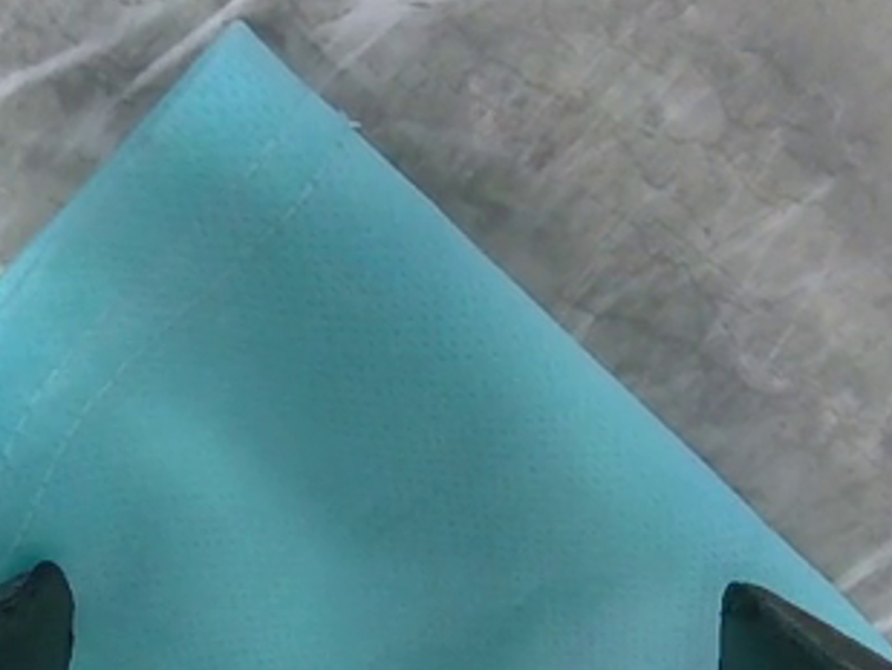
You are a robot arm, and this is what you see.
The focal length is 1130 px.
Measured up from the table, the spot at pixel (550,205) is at 0.000m.
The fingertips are 0.020m off the table.
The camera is 0.148m above the table.
